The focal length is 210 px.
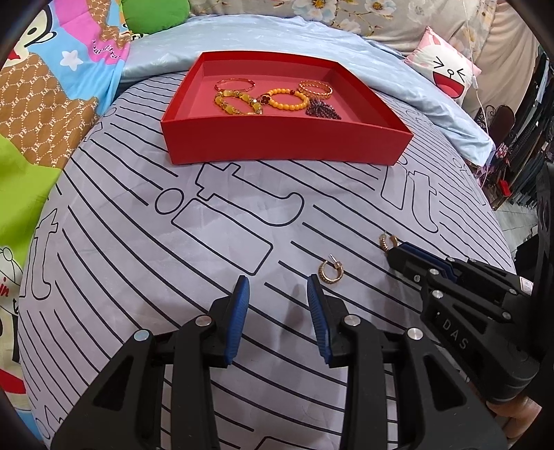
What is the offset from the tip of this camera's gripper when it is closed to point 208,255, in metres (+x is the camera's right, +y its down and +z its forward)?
(-0.047, -0.014, 0.010)

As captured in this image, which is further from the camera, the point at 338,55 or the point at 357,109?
the point at 338,55

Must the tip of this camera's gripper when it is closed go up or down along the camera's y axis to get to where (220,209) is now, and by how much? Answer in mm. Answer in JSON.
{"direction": "up", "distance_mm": 47}

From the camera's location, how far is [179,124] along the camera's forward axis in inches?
5.43

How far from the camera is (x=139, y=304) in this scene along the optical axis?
0.373 feet

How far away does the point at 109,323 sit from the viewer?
0.333 feet

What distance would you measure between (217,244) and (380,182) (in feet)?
0.556

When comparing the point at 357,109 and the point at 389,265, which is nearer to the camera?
the point at 389,265

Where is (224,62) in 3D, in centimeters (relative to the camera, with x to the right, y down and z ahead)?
(-8.8, -27.4, 27.3)

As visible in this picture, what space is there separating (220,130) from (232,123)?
0.45 inches

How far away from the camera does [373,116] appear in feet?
0.775

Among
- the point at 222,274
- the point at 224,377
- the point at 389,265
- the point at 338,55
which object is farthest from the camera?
the point at 338,55

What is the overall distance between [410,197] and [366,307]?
0.136 meters

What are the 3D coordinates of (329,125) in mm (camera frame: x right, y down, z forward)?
(44, -84, 162)

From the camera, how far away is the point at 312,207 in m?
0.172

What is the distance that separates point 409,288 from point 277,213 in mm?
127

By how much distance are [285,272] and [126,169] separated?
0.586 feet

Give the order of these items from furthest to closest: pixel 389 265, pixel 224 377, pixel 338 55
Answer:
pixel 338 55, pixel 389 265, pixel 224 377

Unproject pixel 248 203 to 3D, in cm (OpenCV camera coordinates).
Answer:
(-2.2, -1.7, 16.6)

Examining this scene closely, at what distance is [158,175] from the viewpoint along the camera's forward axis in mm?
168

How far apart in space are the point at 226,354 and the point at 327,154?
0.185m

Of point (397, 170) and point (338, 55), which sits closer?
point (397, 170)

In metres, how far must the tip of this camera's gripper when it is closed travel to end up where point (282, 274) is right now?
0.011

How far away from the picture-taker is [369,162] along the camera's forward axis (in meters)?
0.209

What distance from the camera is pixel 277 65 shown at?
0.961 ft

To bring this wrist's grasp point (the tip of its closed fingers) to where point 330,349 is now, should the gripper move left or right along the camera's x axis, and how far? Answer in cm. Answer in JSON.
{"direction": "right", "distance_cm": 2.0}

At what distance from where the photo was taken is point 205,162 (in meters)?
0.182
